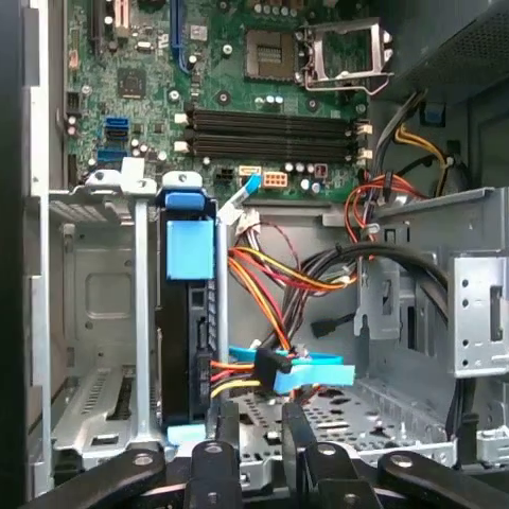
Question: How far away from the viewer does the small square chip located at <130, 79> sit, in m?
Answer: It's roughly 0.318 meters from the lens.

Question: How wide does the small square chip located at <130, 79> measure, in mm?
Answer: About 21 millimeters across.

